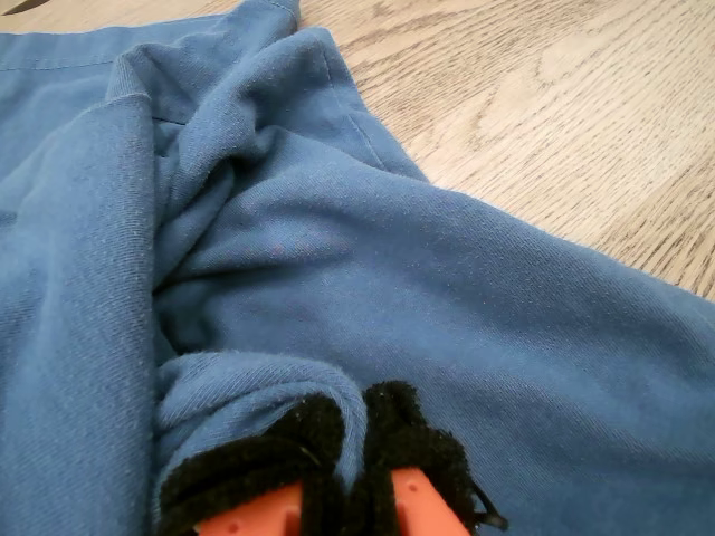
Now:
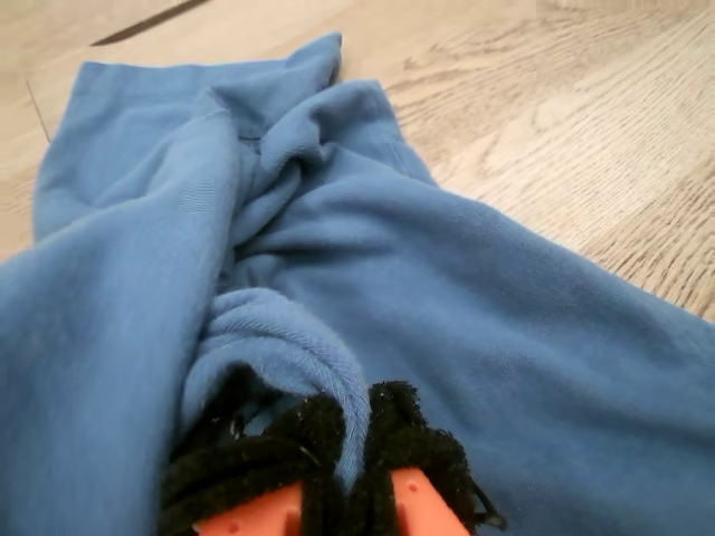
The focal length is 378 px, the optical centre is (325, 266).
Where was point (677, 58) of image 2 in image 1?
out of view
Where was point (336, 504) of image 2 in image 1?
on the gripper
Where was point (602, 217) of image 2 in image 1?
[627, 191]
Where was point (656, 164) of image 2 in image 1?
[689, 121]
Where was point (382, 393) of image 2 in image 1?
on the gripper
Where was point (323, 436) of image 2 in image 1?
on the gripper
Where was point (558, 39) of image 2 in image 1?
out of view
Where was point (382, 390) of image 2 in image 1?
on the gripper
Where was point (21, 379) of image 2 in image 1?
out of view
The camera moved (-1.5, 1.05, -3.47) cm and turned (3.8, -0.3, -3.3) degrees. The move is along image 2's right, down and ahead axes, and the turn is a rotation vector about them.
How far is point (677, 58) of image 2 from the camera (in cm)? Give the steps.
Match in image 1: out of view, so can't triangulate
Estimated depth ≈ 19.7 cm
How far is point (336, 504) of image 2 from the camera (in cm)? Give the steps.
Match in image 1: it moves with the camera, so can't triangulate
Estimated depth ≈ 8.0 cm
